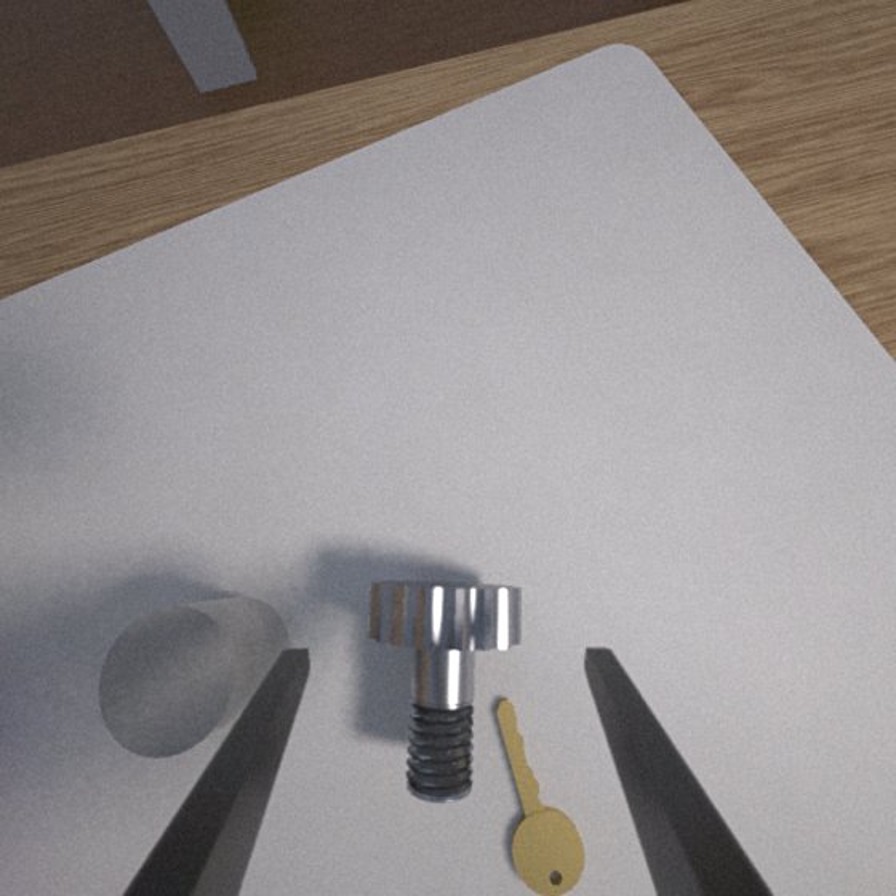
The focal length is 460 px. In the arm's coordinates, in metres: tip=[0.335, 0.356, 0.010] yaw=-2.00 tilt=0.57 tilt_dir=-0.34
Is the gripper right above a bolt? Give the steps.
Bolt: at (444, 669)
Where the gripper would land: (452, 640)
Offset right in the image ≈ -0.002 m
Offset up in the image ≈ -0.010 m
Image right, in the arm's axes = (cos(yaw), sin(yaw)) = (cos(-2.00), sin(-2.00)) = (-0.416, -0.909)
Image up, in the arm's axes = (-sin(yaw), cos(yaw)) = (0.909, -0.416)
Move = offset right × image right + offset up × image up = -0.002 × (-0.416, -0.909) + (-0.010) × (0.909, -0.416) = (-0.008, 0.006) m
Target = tip + move = (0.335, 0.356) + (-0.008, 0.006) = (0.327, 0.362) m
Distance to move = √((-0.008)² + 0.006²) = 0.010 m
Lined up (within 0.02 m)? 0.010 < 0.02, so yes
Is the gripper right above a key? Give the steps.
Key: at (540, 824)
Where the gripper would land: (452, 640)
Offset right in the image ≈ 0.026 m
Offset up in the image ≈ -0.062 m
Image right, in the arm's axes = (cos(yaw), sin(yaw)) = (cos(-2.00), sin(-2.00)) = (-0.416, -0.909)
Image up, in the arm's axes = (-sin(yaw), cos(yaw)) = (0.909, -0.416)
Move = offset right × image right + offset up × image up = 0.026 × (-0.416, -0.909) + (-0.062) × (0.909, -0.416) = (-0.067, 0.002) m
Target = tip + move = (0.335, 0.356) + (-0.067, 0.002) = (0.268, 0.358) m
Distance to move = √((-0.067)² + 0.002²) = 0.067 m
Lined up (within 0.02 m)? 0.067 ≥ 0.02, so no
